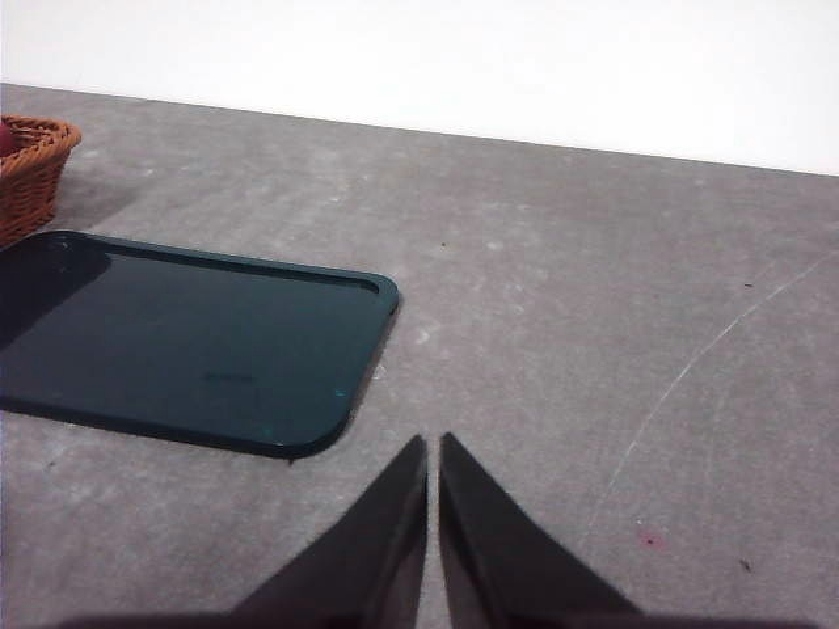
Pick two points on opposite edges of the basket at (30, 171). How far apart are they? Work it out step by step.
Physical span ≈ 8.6 cm
Edges: (38, 225), (41, 118)
Apparent span = √((41 − 38)² + (225 − 118)²) = 107 px
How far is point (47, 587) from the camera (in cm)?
21.4
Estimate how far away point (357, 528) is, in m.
0.084
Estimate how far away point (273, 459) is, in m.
0.271
